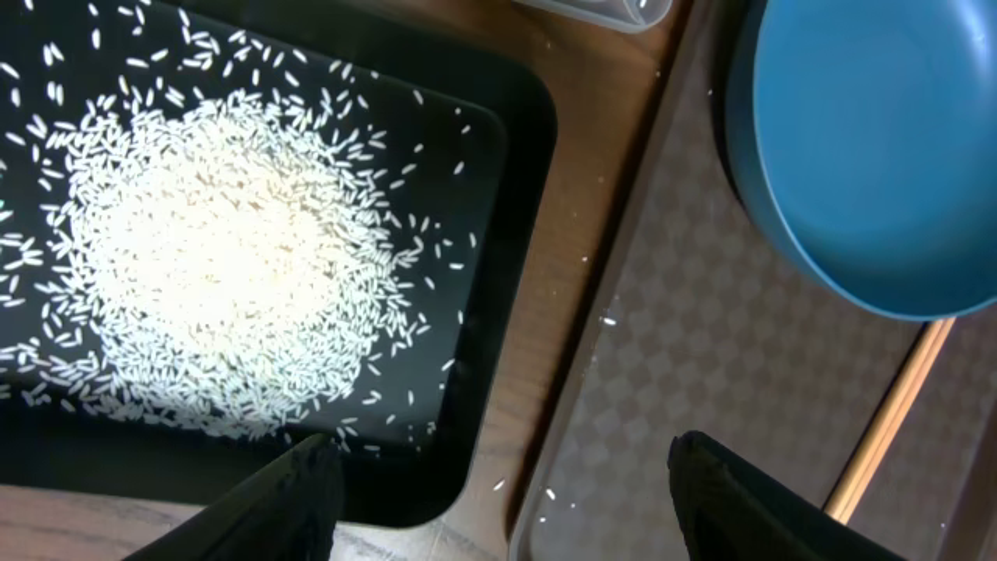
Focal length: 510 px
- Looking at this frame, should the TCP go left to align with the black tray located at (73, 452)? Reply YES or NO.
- YES
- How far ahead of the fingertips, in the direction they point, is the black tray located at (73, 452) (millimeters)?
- Around 74 mm forward.
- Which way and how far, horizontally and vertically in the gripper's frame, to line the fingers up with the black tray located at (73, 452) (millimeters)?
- It's 166 mm left and 73 mm down.
